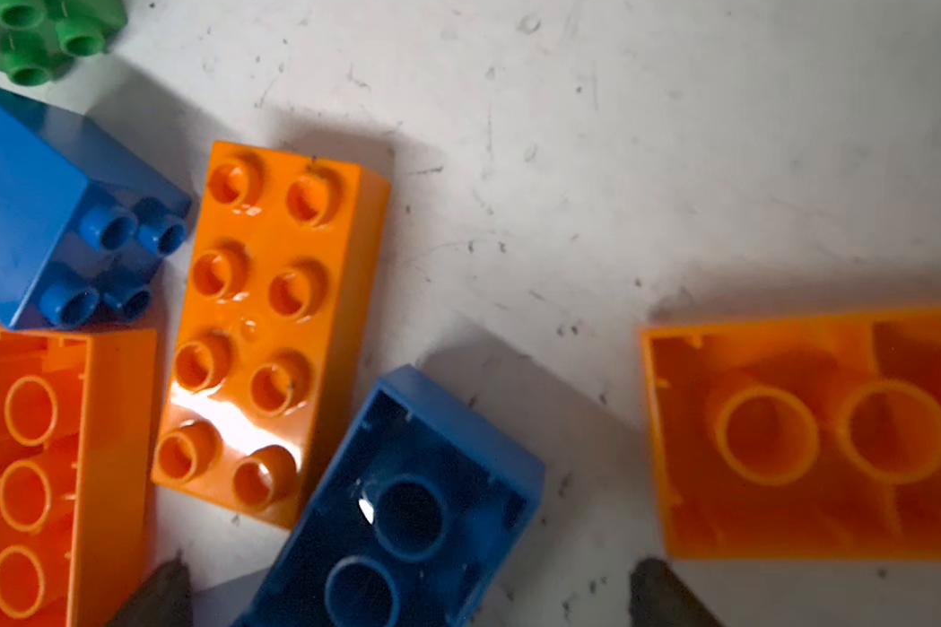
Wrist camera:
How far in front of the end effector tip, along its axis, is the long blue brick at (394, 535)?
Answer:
0.9 cm
